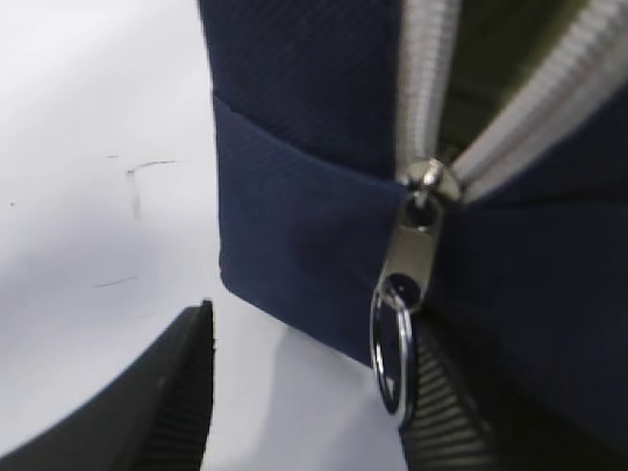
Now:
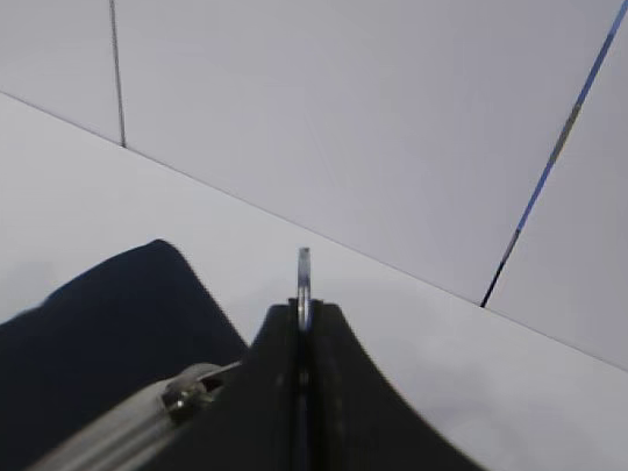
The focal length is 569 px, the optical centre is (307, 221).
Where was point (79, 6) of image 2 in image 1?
out of view
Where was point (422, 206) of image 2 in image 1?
out of view
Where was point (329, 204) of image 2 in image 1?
out of view
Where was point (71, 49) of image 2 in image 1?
out of view
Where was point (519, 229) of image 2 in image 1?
out of view
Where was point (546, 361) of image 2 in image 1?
out of view
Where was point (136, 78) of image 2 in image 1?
out of view
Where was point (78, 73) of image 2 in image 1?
out of view
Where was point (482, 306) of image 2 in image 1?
out of view
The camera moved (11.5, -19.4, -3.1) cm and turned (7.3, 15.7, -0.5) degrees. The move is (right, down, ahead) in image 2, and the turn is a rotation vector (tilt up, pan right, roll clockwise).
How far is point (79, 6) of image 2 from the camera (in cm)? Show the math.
Same point in image 1: out of view, so can't triangulate
Depth ~ 54.8 cm
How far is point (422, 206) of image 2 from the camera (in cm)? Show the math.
Same point in image 1: out of view, so can't triangulate
Depth ~ 48.3 cm
